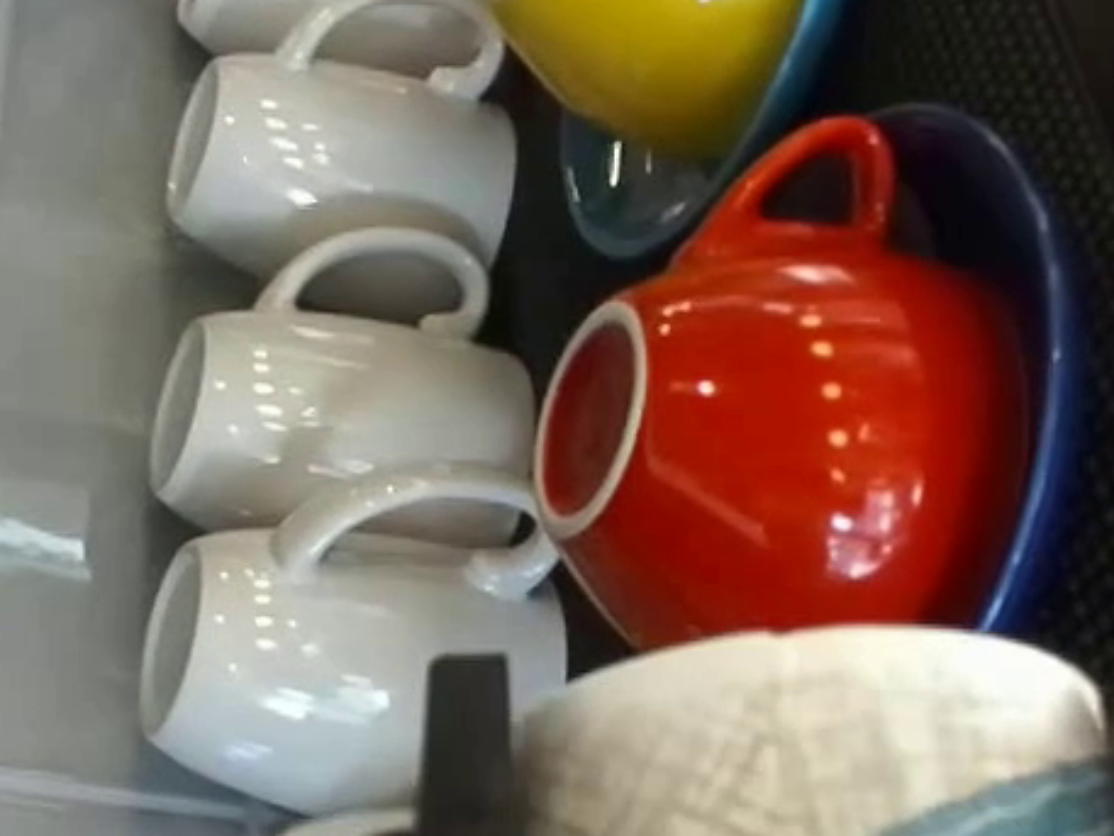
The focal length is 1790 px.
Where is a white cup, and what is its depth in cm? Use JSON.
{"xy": [322, 147], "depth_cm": 59.0}
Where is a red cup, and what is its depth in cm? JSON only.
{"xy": [788, 396], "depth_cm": 31.0}
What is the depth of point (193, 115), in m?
0.61
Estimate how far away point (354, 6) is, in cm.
61.6
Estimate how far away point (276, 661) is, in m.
0.47
